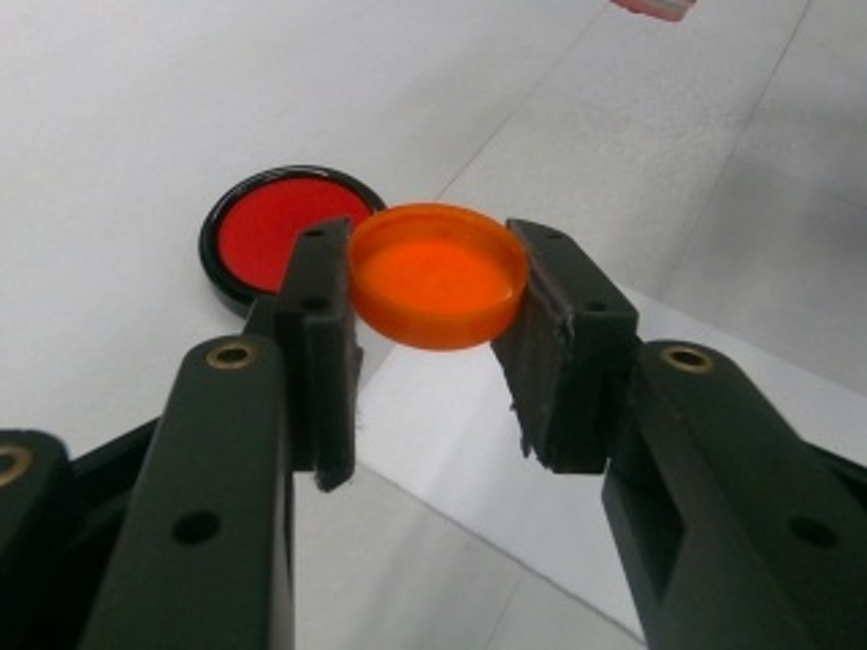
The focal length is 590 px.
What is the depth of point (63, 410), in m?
0.184
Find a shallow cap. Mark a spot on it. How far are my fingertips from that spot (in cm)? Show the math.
Where the fingertips would meet: pixel (413, 299), depth ≈ 10.8 cm
Shallow cap: pixel (437, 274), depth ≈ 8.5 cm
Ahead = object depth − fingertip depth = 8.5 − 10.8 = -2.3 cm
Right of the fingertips ≈ 0.3 cm
Down from the fingertips ≈ -0.3 cm
Straight-line distance = √(ahead² + right² + down²) = √((-2.3)² + 0.3² + (-0.3)²) = 2.3 cm
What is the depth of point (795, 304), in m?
0.210
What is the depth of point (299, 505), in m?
0.168
